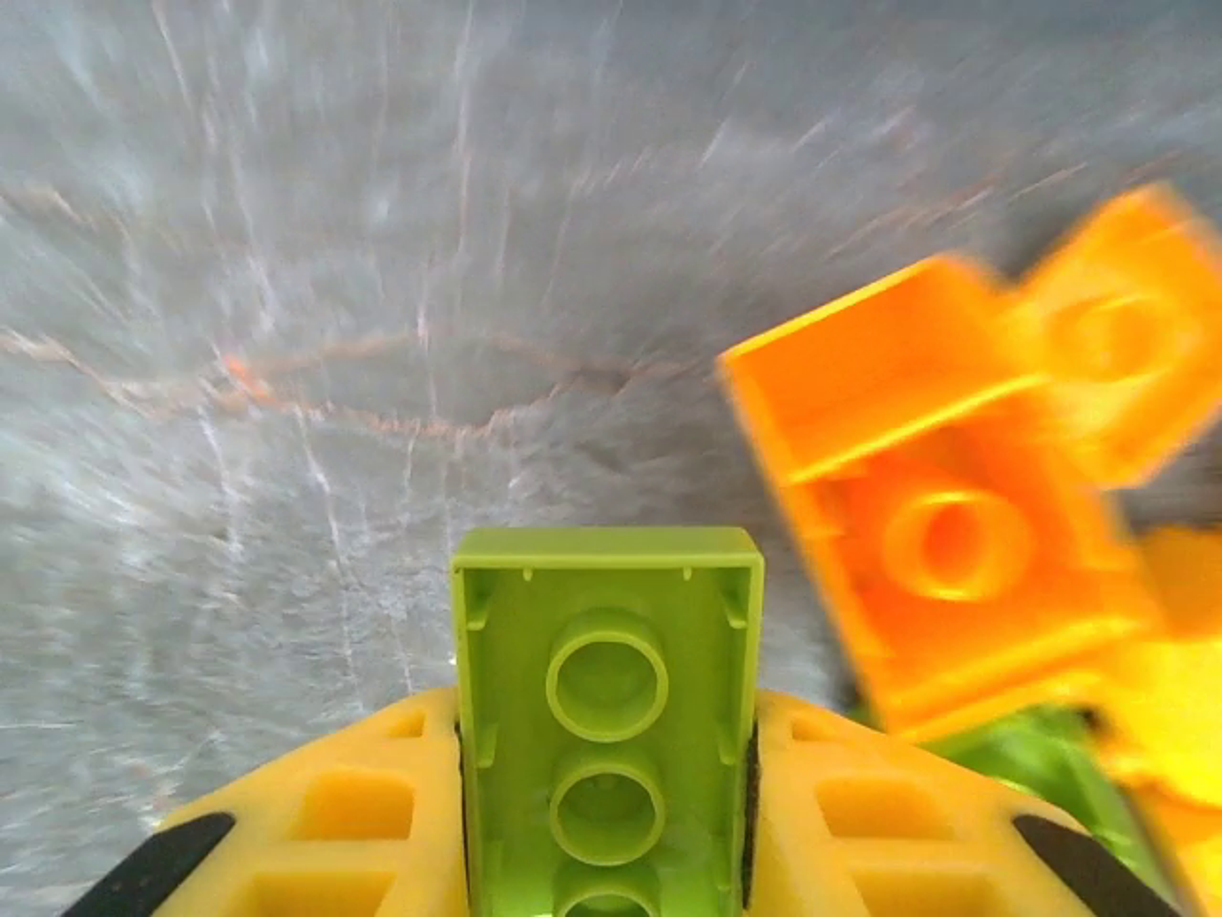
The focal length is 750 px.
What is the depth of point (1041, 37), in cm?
11.6
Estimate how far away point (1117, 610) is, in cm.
10.1
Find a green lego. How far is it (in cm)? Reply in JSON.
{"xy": [608, 640], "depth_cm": 7.4}
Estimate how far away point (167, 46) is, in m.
0.129
